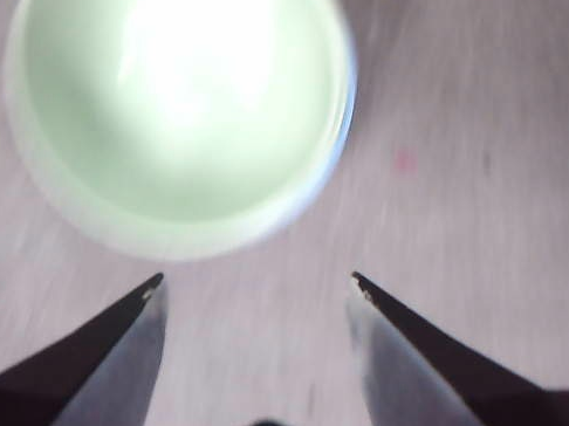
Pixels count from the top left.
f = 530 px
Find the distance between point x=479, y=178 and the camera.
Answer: 25.4 centimeters
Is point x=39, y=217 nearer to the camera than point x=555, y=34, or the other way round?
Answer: point x=555, y=34
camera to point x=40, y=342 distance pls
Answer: 31.4 centimeters
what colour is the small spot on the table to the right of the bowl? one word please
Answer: pink
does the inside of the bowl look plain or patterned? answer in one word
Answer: plain
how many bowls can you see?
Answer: just one
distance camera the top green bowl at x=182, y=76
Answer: 28.1 centimeters
